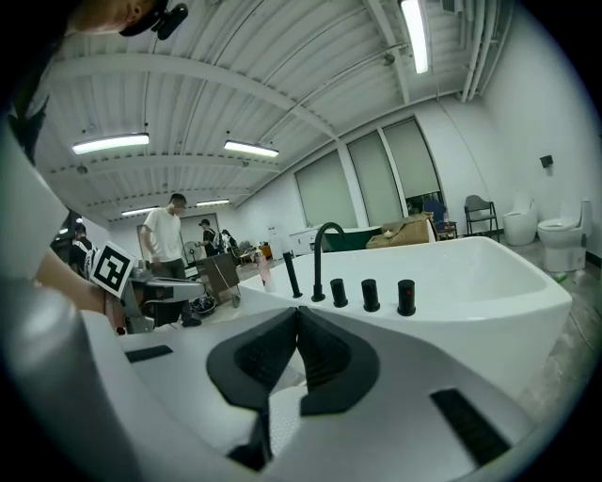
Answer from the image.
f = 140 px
**Question:** please estimate depth for pixel (388, 322)
Answer in a sentence.
**Answer:** The camera sees pixel (388, 322) at a depth of 0.30 meters.

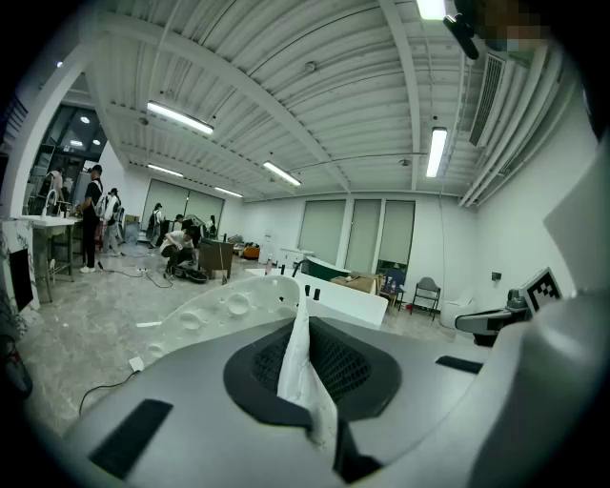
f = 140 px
**Question:** please estimate depth for pixel (221, 128)
Answer in a sentence.
**Answer:** The camera sees pixel (221, 128) at a depth of 2.08 meters.

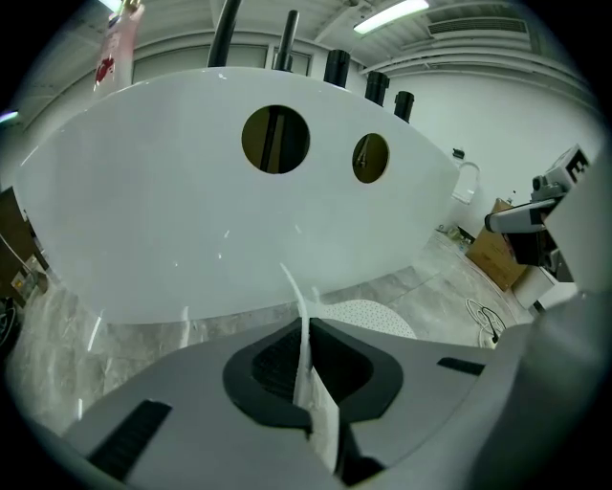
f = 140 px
**Question:** please estimate depth for pixel (399, 286)
Answer in a sentence.
**Answer:** The camera sees pixel (399, 286) at a depth of 0.60 meters.

